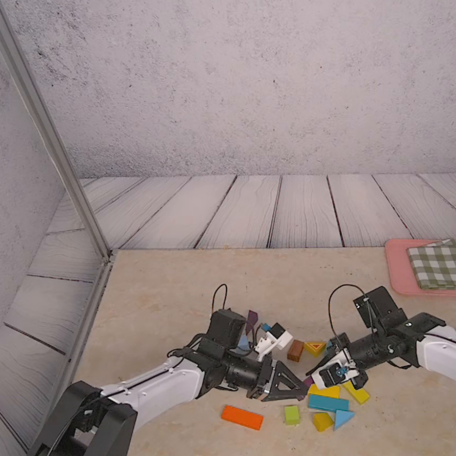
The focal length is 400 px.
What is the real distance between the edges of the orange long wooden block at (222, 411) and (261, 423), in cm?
9.4
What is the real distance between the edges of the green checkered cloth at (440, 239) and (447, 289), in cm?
17.5
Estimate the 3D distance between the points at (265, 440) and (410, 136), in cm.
79.1
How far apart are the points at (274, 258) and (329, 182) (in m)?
0.280
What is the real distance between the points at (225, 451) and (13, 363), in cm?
47.8
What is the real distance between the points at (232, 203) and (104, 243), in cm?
42.0
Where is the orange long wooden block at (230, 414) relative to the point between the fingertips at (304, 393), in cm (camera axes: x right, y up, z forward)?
-15.7, -8.8, 14.3
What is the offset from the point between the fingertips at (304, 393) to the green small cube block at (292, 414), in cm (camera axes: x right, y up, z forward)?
-1.9, -7.7, 10.8
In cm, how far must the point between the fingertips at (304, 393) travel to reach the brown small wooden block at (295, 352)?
22.6
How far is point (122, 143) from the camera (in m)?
1.009
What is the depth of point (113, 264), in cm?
122.8
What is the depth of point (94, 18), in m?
0.803
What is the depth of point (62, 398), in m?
0.476
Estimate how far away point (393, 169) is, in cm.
107.1
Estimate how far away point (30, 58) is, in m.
0.854
